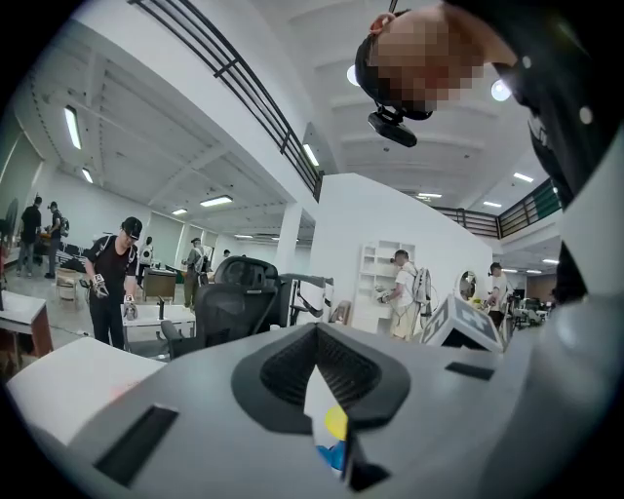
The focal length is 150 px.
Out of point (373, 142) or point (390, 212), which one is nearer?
point (390, 212)

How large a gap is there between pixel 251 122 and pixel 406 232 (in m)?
2.99

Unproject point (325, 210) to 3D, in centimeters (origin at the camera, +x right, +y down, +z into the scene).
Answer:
(32.5, -94.4, 329.4)

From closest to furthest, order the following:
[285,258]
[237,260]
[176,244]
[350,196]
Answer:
[237,260] < [285,258] < [350,196] < [176,244]

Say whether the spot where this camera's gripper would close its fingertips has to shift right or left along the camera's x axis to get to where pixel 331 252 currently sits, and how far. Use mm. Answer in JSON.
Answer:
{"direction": "right", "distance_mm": 403}

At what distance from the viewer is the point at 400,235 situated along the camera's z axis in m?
2.54

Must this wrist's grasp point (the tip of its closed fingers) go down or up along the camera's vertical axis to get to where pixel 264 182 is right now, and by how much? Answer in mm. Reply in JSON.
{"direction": "up", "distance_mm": 1307}

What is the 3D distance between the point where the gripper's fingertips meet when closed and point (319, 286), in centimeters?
176.9

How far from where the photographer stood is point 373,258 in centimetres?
247.1

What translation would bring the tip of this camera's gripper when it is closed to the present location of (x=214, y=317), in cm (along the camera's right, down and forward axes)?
(-46.7, 26.1, 47.6)

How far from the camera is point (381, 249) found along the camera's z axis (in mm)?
2471

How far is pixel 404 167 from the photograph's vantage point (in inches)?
197.16

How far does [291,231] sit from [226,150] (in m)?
1.54

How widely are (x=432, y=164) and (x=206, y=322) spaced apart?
296.68 inches

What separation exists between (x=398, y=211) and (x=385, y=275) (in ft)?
4.42

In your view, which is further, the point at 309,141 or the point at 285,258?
the point at 309,141

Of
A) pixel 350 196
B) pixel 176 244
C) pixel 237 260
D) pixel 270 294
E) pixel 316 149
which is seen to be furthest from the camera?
pixel 316 149

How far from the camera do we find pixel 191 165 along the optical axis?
1.81 meters

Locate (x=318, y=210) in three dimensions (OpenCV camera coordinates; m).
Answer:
(0.171, -0.961, 3.358)

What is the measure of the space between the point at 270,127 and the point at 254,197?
5.090 feet

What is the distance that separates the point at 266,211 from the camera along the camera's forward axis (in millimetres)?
3403

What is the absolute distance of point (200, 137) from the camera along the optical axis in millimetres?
1382

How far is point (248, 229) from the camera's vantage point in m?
5.10

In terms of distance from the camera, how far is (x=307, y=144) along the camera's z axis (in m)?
4.74

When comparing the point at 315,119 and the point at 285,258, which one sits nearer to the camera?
the point at 285,258

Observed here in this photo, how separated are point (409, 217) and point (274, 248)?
4290 mm

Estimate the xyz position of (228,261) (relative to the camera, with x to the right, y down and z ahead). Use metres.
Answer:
(-0.398, 0.052, 0.654)
